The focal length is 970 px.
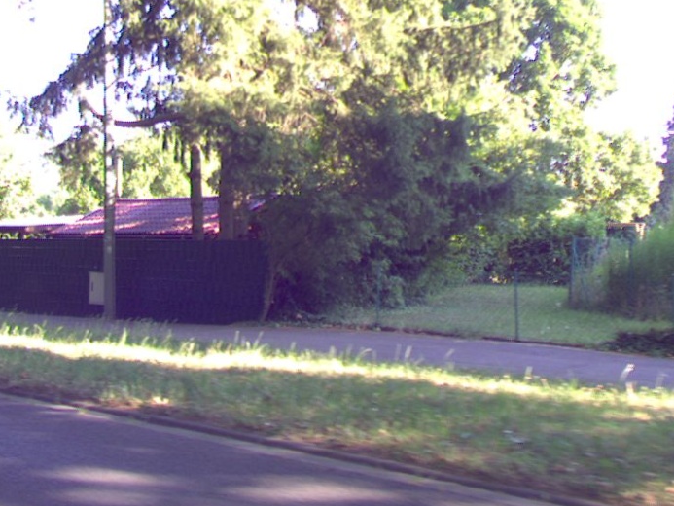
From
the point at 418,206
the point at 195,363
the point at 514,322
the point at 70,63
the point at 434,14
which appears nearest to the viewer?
the point at 195,363

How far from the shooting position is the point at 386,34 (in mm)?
16956

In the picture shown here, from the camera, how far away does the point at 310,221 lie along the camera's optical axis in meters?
17.3

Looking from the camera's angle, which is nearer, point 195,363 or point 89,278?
point 195,363

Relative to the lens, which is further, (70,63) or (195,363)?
(70,63)

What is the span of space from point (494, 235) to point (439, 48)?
5783 millimetres

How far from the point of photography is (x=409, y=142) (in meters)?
15.5

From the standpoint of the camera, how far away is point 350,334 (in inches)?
665

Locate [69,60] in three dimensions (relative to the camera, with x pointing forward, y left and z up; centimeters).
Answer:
(2312, 652, 455)

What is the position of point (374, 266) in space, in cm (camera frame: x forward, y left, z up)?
(2111, -80, -28)

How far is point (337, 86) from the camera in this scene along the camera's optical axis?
17948mm

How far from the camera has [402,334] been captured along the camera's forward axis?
16.3 meters

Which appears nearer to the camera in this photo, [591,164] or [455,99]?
[455,99]

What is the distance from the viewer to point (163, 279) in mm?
19881

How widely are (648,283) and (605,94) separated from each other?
2120 centimetres

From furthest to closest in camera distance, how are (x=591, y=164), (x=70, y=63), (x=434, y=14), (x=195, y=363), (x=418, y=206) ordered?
1. (x=591, y=164)
2. (x=70, y=63)
3. (x=434, y=14)
4. (x=418, y=206)
5. (x=195, y=363)

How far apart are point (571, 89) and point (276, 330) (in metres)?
23.1

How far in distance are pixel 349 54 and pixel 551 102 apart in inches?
784

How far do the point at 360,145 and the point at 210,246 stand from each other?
6.69 meters

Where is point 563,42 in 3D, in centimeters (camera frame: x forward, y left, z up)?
(3671, -846, 769)

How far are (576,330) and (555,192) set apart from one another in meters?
5.14

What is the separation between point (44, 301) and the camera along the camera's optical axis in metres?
22.4

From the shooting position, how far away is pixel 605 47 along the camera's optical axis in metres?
39.0
